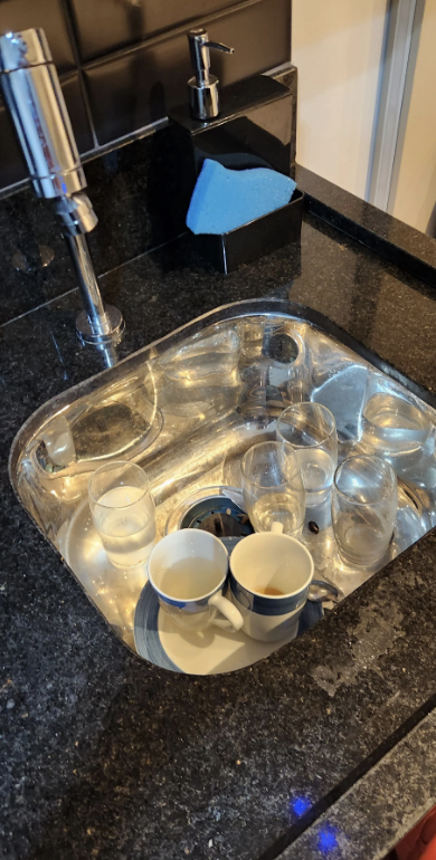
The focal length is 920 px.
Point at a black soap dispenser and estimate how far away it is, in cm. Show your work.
Pixel: (234, 146)
Edge pixels: (202, 28), (254, 258)
Size in pixels = sqrt((254 - 202)^2 + (258 - 28)^2) = 236 px
Actual size ≈ 20.2 cm
Distance from the camera = focal length * actual size / size in pixels = 920 * 20.2 / 236 = 78.7 cm
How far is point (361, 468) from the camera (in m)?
0.755
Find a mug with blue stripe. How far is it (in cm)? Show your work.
Pixel: (271, 583)
Edge pixels: (269, 640), (274, 523)
Size in pixels = sqrt((274 - 269)^2 + (640 - 523)^2) = 117 px
Actual size ≈ 8.7 cm
Distance from the camera = focal length * actual size / size in pixels = 920 * 8.7 / 117 = 68.4 cm
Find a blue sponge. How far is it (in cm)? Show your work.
Pixel: (235, 197)
Edge pixels: (188, 210), (294, 182)
Size in pixels = sqrt((294 - 188)^2 + (210 - 182)^2) = 110 px
Actual size ≈ 9.6 cm
Distance from the camera = focal length * actual size / size in pixels = 920 * 9.6 / 110 = 80.3 cm
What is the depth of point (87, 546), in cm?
77.9
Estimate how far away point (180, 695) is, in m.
0.568
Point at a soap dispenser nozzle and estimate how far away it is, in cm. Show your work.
Pixel: (202, 76)
Edge pixels: (201, 27), (206, 121)
Size in pixels = sqrt((206 - 201)^2 + (121 - 27)^2) = 94 px
Actual size ≈ 7.6 cm
Distance from the camera = focal length * actual size / size in pixels = 920 * 7.6 / 94 = 74.4 cm
